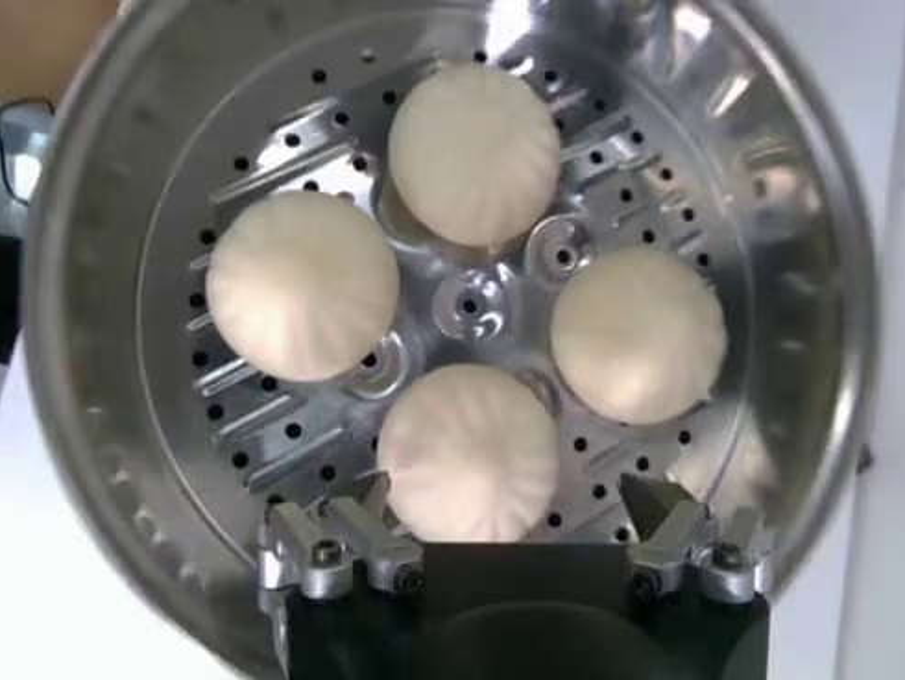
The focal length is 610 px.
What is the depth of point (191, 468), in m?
0.250
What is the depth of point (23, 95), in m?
1.122
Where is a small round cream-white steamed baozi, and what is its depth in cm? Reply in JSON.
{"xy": [305, 281], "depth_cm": 22.5}
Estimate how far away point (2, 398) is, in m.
0.385
